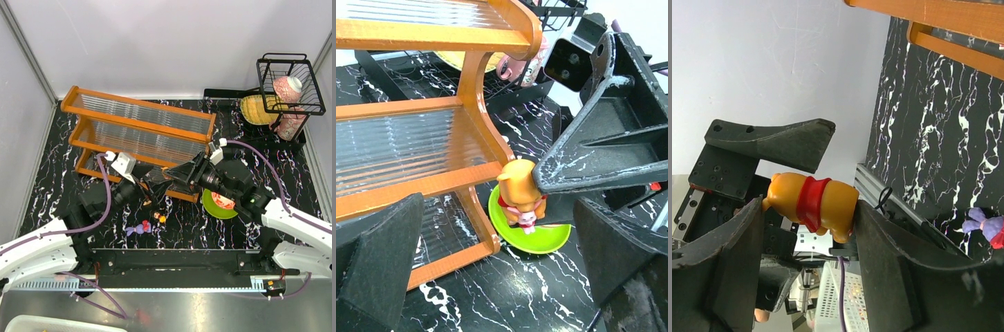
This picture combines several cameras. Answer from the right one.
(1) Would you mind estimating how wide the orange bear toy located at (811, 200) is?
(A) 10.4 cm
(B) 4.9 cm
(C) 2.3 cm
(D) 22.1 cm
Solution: C
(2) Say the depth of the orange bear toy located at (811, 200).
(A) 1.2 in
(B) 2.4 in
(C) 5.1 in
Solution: C
